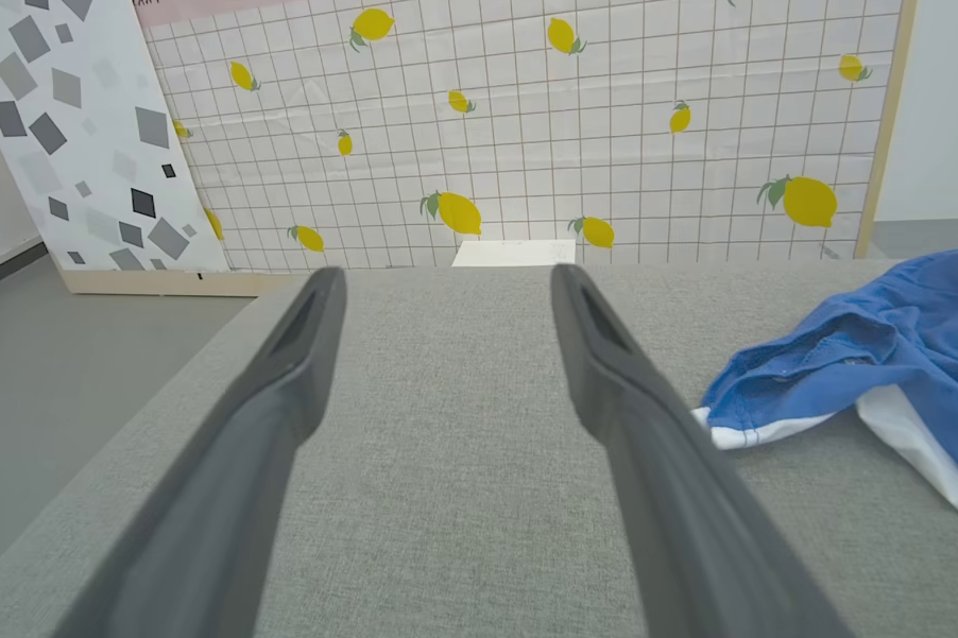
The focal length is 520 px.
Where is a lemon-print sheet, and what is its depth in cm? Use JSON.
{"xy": [615, 98], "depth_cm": 84.1}
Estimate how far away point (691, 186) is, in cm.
87.3
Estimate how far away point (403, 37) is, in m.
0.88
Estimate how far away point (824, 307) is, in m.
0.30
